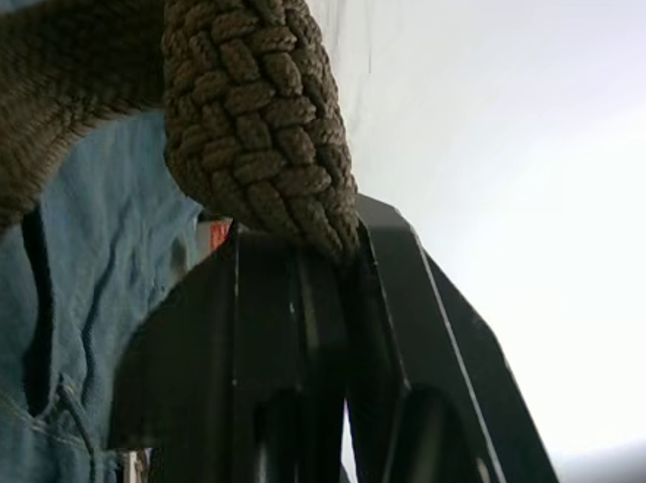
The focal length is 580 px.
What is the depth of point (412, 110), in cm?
81.1
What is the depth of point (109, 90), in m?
0.117
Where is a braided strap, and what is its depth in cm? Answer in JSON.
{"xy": [257, 135], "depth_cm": 7.5}
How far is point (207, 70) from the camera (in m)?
0.080
